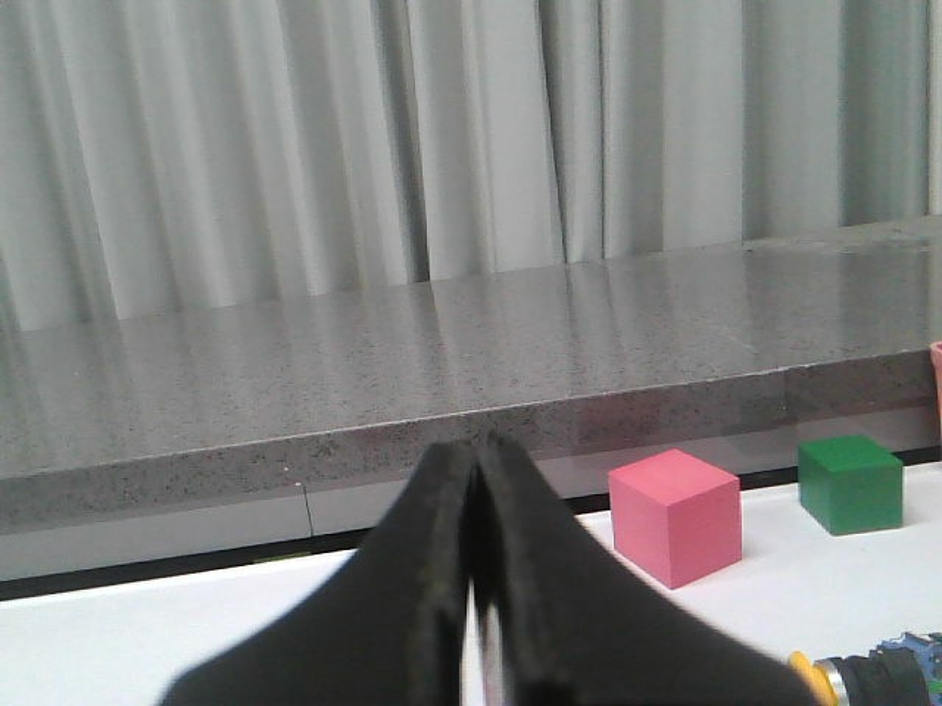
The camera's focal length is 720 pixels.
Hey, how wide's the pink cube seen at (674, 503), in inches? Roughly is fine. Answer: 3 inches
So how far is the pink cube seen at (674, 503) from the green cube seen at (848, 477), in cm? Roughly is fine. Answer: 13 centimeters
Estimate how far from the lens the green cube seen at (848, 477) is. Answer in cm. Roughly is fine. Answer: 49 centimeters
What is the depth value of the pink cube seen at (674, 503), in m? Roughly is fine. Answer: 0.45 meters
